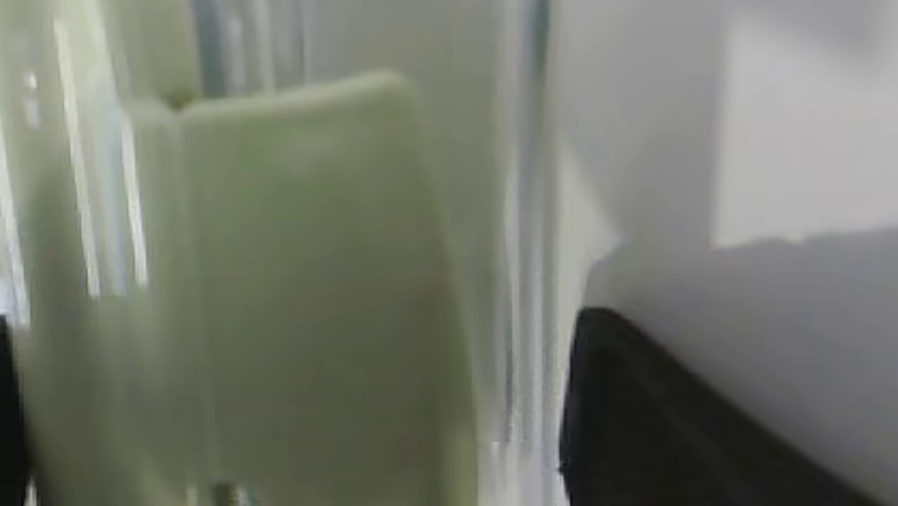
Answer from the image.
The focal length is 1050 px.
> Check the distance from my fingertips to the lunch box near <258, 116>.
approximately 1.9 in
